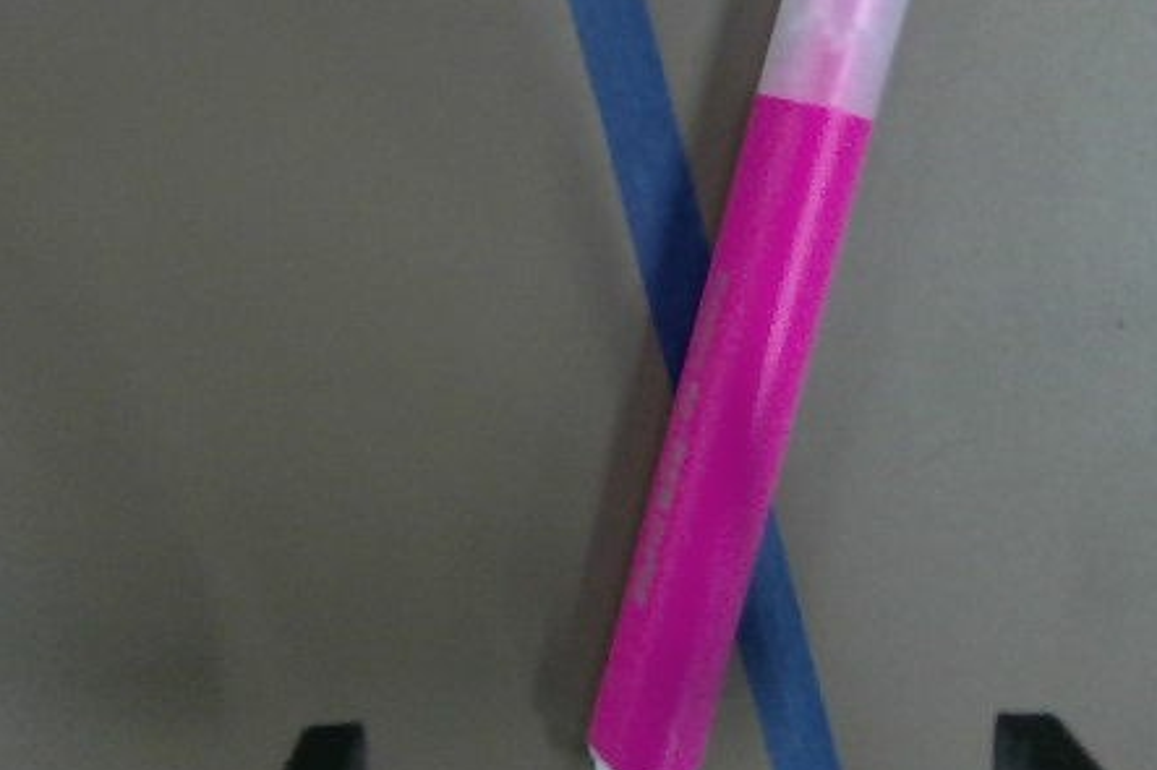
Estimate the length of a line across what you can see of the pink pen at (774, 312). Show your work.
Physical span ≈ 1.5 cm
Endpoints: (704, 293), (815, 323)
Span in pixels = √((815 − 704)² + (323 − 293)²) = 115 px
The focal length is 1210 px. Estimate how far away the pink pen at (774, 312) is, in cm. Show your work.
Distance from the camera = focal length × physical span / span in pixels = 1210 × 1.5 / 115 = 15.8 cm
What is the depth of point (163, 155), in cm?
15.9
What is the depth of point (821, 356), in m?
0.169
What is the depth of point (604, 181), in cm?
16.3
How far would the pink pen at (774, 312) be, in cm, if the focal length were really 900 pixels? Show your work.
Distance from the camera = focal length × physical span / span in pixels = 900 × 1.5 / 115 = 11.7 cm
